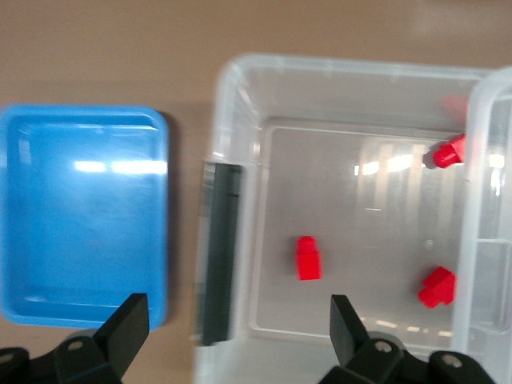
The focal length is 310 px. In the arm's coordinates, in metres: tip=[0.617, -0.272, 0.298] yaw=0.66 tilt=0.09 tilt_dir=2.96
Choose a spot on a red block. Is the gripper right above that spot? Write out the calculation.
Red block: at (306, 255)
Where the gripper would land: (264, 232)
Error right in the picture ≈ 0.060 m
Error up in the picture ≈ -0.026 m
Picture right, in the arm's axes = (cos(yaw), sin(yaw)) = (cos(0.66), sin(0.66)) = (0.790, 0.613)
Picture up, in the arm's axes = (-sin(yaw), cos(yaw)) = (-0.613, 0.790)
Move = error right · picture right + error up · picture up = 0.060 · (0.790, 0.613) + (-0.026) · (-0.613, 0.790) = (0.063, 0.016) m
Target = tip + move = (0.617, -0.272) + (0.063, 0.016) = (0.680, -0.256) m
Distance to move = √(0.063² + 0.016²) = 0.065 m
Lined up (within 0.02 m)? 0.065 ≥ 0.02, so no
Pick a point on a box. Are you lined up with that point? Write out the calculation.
Box: at (324, 142)
Where the gripper would land: (264, 232)
Error right in the picture ≈ 0.089 m
Error up in the picture ≈ 0.131 m
Picture right, in the arm's axes = (cos(yaw), sin(yaw)) = (cos(0.66), sin(0.66)) = (0.790, 0.613)
Picture up, in the arm's axes = (-sin(yaw), cos(yaw)) = (-0.613, 0.790)
Move = error right · picture right + error up · picture up = 0.089 · (0.790, 0.613) + 0.131 · (-0.613, 0.790) = (-0.010, 0.158) m
Target = tip + move = (0.617, -0.272) + (-0.010, 0.158) = (0.607, -0.114) m
Distance to move = √((-0.010)² + 0.158²) = 0.158 m
Lined up (within 0.02 m)? 0.158 ≥ 0.02, so no
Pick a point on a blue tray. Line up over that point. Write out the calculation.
Blue tray: at (84, 168)
Where the gripper would land: (264, 232)
Error right in the picture ≈ -0.276 m
Error up in the picture ≈ 0.101 m
Picture right, in the arm's axes = (cos(yaw), sin(yaw)) = (cos(0.66), sin(0.66)) = (0.790, 0.613)
Picture up, in the arm's axes = (-sin(yaw), cos(yaw)) = (-0.613, 0.790)
Move = error right · picture right + error up · picture up = -0.276 · (0.790, 0.613) + 0.101 · (-0.613, 0.790) = (-0.280, -0.089) m
Target = tip + move = (0.617, -0.272) + (-0.280, -0.089) = (0.337, -0.361) m
Distance to move = √((-0.280)² + (-0.089)²) = 0.294 m
Lined up to begin with (within 0.02 m)? 0.294 ≥ 0.02, so no
